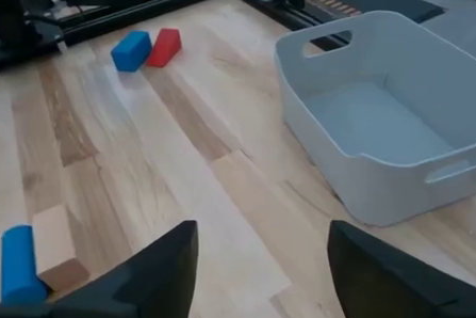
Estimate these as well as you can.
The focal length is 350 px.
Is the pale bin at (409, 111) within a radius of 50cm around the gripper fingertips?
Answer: yes
